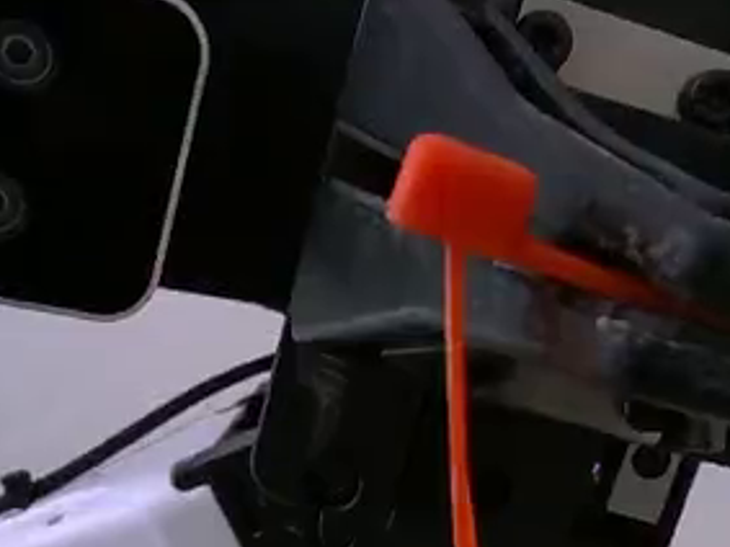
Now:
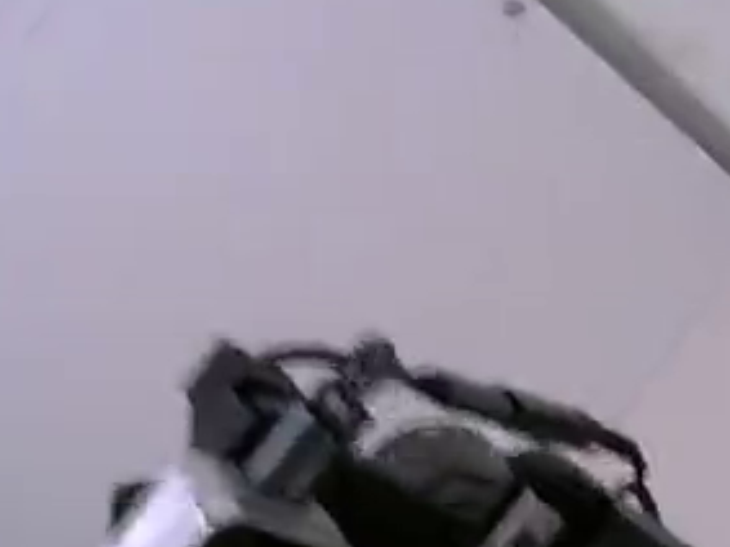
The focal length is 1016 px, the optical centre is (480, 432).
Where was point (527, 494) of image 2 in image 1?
moved
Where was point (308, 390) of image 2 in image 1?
moved
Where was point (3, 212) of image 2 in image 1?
hidden
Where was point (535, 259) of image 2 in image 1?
hidden
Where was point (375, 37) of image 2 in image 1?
hidden
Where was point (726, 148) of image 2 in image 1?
out of view
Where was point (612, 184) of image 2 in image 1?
out of view
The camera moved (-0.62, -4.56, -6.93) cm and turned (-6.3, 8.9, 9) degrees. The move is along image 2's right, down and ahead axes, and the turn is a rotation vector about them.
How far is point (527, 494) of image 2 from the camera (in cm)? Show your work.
Same point in image 1: it moved, so can't triangulate
Depth by eye ≈ 22.9 cm
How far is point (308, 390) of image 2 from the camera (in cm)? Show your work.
Same point in image 1: it moved, so can't triangulate
Depth by eye ≈ 20.6 cm
